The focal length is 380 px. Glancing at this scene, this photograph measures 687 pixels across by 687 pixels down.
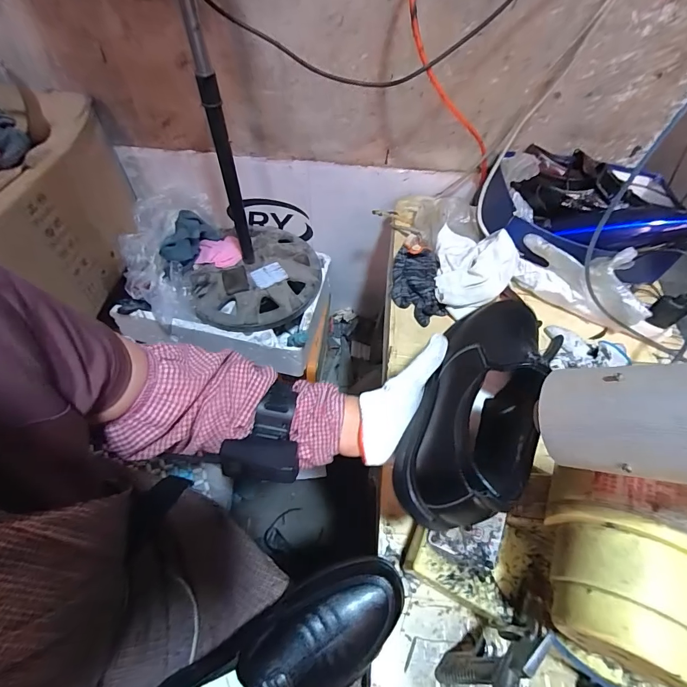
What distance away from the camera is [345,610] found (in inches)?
14.08

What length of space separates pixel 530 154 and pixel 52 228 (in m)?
0.815

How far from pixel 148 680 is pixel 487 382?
0.443 metres

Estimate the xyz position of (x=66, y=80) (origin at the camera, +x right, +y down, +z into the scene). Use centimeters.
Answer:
(-52.3, -49.7, 71.8)

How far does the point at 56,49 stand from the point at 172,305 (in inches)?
19.17

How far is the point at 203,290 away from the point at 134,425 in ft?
1.713

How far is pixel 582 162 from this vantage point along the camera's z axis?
68.8 cm

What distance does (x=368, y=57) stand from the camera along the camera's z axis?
0.643 meters

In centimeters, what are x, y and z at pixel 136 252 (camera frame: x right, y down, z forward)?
(-43.1, -19.0, 79.1)

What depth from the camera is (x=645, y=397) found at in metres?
0.197

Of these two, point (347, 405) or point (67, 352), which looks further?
point (347, 405)

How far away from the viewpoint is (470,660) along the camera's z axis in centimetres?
36.0

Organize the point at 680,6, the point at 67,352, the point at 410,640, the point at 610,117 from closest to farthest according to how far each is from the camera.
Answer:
the point at 67,352 → the point at 410,640 → the point at 680,6 → the point at 610,117

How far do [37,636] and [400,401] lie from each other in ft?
0.983

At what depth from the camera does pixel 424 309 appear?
620mm

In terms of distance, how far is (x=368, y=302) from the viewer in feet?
3.711

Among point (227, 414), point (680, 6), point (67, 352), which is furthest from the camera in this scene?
point (680, 6)

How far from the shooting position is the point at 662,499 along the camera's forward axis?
27.8 centimetres

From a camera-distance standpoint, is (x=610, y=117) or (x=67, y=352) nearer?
(x=67, y=352)

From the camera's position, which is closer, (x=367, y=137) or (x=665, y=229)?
(x=665, y=229)

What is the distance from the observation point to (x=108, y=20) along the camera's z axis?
2.068ft

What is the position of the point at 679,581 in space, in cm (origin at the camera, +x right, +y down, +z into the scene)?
(23.1, 16.4, 26.1)

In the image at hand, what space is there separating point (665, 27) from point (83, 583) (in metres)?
0.969
